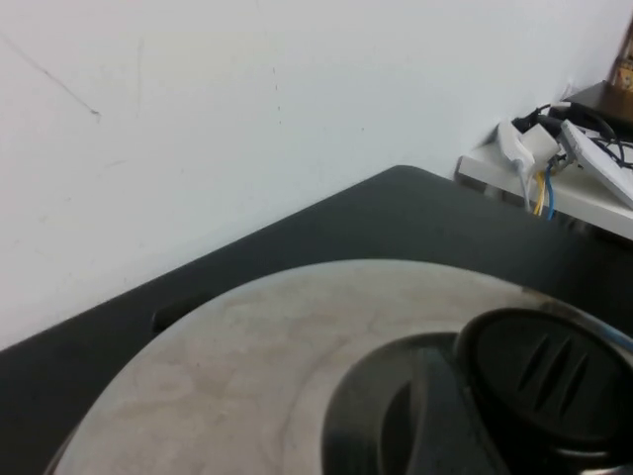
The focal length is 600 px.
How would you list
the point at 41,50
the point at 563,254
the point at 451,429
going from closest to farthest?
the point at 451,429, the point at 41,50, the point at 563,254

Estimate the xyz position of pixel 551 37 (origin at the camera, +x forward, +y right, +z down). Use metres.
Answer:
(1.395, 0.549, -0.493)

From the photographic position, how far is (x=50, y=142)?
1.628 ft

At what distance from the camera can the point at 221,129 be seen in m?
0.653

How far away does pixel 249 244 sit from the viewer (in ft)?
2.528

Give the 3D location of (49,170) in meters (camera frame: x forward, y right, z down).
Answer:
(0.507, -0.221, -0.067)

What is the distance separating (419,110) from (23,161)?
73.2 cm

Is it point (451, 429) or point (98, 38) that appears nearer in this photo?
point (451, 429)

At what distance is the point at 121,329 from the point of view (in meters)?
0.593

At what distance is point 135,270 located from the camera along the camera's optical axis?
0.641 meters

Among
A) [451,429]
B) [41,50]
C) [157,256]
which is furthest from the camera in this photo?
[157,256]

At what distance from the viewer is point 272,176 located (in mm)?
771

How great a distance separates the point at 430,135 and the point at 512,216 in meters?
0.231

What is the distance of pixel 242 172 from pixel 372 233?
23.4 centimetres

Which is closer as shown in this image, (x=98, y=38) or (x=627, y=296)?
(x=98, y=38)

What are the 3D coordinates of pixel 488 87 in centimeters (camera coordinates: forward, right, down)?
(125.2, 36.2, -33.9)

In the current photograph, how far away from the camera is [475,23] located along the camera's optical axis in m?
1.078

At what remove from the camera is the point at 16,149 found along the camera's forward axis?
0.474 metres

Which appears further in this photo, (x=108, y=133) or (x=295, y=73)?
(x=295, y=73)

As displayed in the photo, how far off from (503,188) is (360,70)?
0.736 metres

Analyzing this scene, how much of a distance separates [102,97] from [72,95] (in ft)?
0.096

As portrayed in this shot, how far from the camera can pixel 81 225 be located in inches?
22.06

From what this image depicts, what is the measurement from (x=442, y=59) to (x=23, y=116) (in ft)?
2.493
